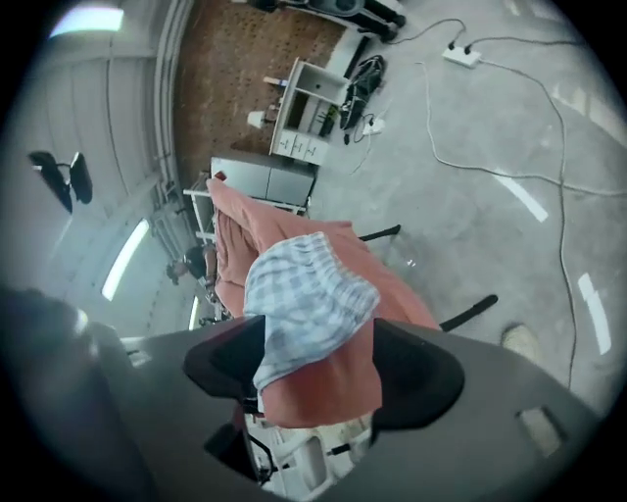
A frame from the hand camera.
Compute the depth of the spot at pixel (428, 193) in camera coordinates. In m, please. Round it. 0.53 m
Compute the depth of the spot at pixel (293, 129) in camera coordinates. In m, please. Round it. 1.69 m
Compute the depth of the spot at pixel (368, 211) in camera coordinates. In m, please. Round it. 0.92 m
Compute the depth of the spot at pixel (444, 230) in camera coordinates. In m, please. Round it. 0.46 m
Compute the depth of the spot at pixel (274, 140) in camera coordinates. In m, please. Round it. 1.62 m
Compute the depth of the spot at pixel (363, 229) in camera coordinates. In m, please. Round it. 0.95 m
